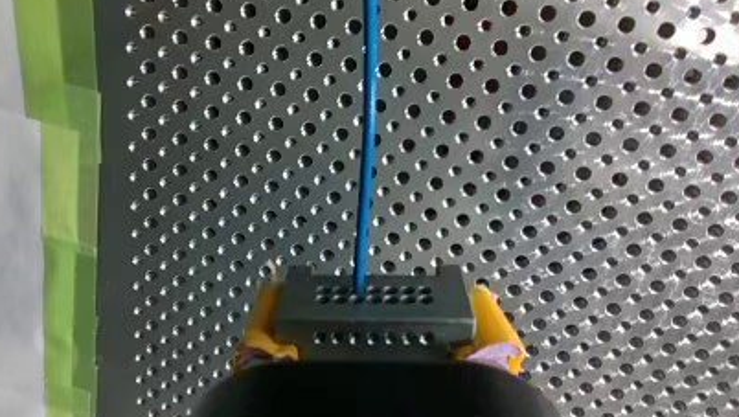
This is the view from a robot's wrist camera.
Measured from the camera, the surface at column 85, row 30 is 0.331 m away.
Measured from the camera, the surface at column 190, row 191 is 0.356 m away.
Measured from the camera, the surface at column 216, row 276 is 0.375 m away.
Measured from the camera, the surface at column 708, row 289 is 0.329 m away.
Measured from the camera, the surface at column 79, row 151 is 0.358 m away.
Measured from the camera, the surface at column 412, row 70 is 0.311 m away.
